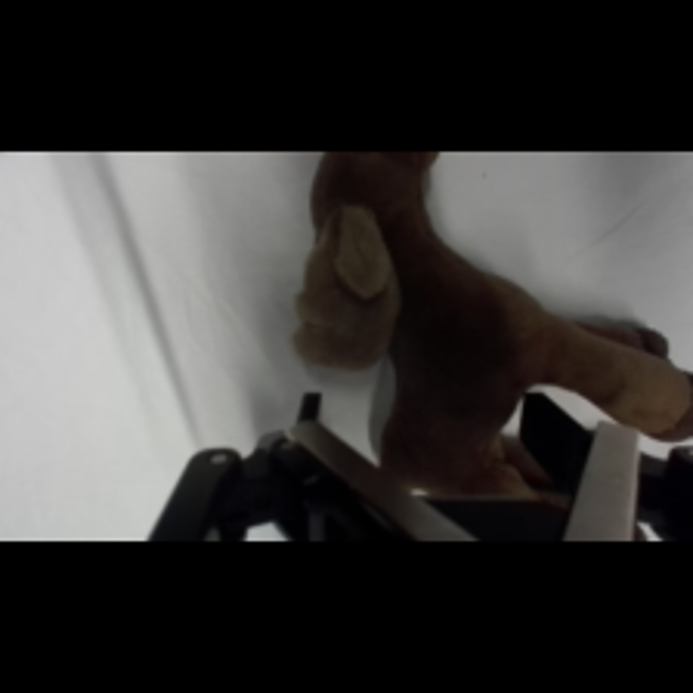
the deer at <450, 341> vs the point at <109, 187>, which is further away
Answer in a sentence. In terms of distance to the camera, between the deer at <450, 341> and the point at <109, 187> the larger belongs to the point at <109, 187>.
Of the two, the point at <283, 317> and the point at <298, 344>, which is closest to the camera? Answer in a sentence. Weighing the point at <283, 317> against the point at <298, 344> for camera distance, the nearer is the point at <298, 344>.
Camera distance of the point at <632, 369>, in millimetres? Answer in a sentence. The distance between the lens and the point at <632, 369> is 136 mm.
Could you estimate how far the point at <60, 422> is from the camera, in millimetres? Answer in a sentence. Looking through the camera, the point at <60, 422> is about 196 mm away.
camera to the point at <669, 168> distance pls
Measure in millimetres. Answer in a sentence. Measured from the camera, the point at <669, 168> is 166 mm away.
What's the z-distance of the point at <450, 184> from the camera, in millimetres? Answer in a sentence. Looking through the camera, the point at <450, 184> is about 168 mm away.
